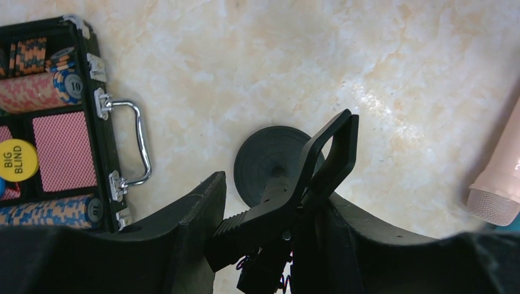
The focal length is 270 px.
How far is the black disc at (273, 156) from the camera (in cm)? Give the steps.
Real size ≈ 10.1 cm
Edge pixels: (235, 183), (307, 134)
Apparent size = √((307 − 235)² + (183 − 134)²) = 87 px
Distance = focal length × real size / apparent size = 270 × 10.1 / 87 = 31.3 cm
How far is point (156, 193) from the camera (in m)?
0.334
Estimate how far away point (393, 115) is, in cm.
32.5
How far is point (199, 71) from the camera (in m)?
0.327
